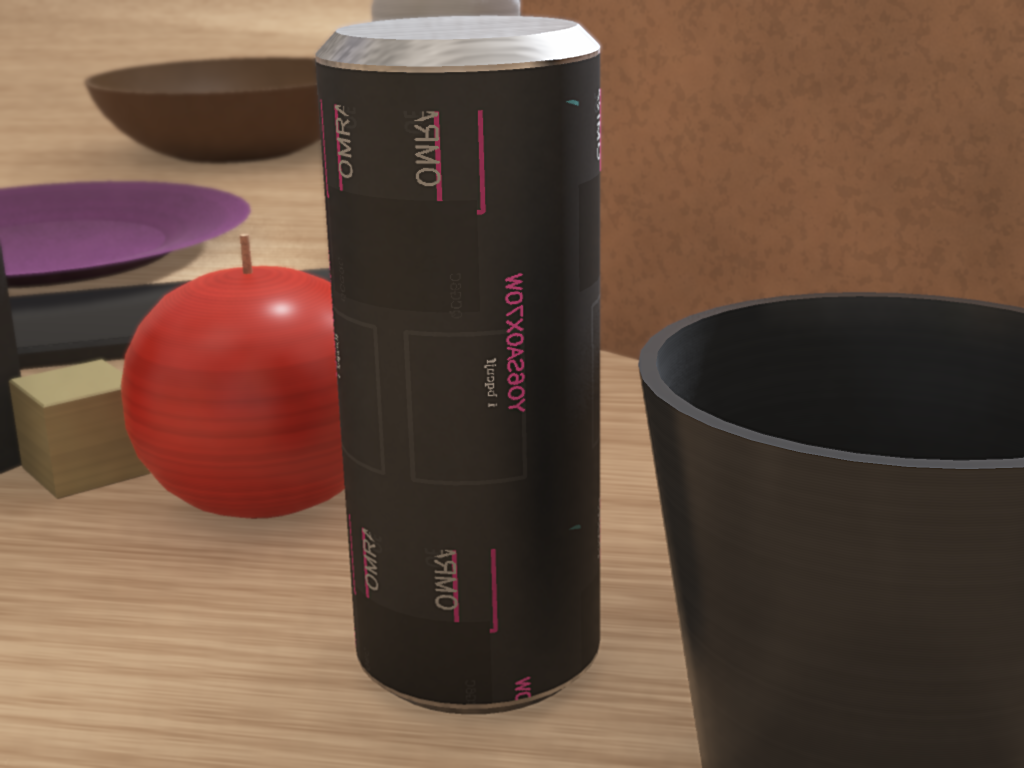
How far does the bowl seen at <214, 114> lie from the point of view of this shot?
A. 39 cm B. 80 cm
B
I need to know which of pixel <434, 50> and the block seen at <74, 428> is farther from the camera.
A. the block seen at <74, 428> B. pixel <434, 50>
A
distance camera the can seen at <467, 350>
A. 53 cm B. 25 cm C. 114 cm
B
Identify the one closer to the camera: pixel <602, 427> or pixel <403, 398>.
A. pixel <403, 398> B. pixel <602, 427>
A
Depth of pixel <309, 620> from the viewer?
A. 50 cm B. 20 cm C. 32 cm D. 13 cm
C
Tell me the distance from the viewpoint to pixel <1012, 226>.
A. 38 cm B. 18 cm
A
